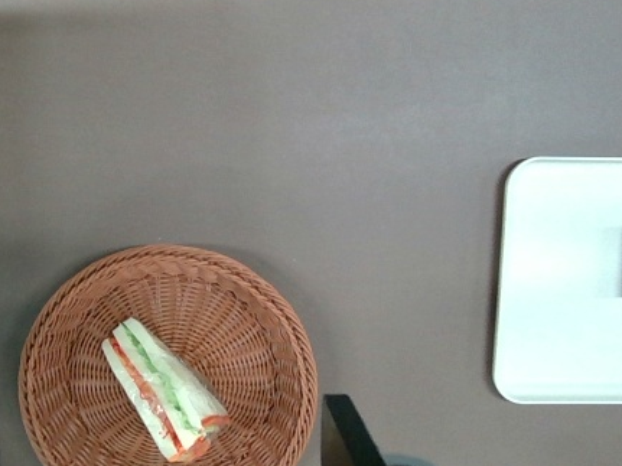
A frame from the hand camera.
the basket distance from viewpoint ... 23 in
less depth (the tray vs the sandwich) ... the sandwich
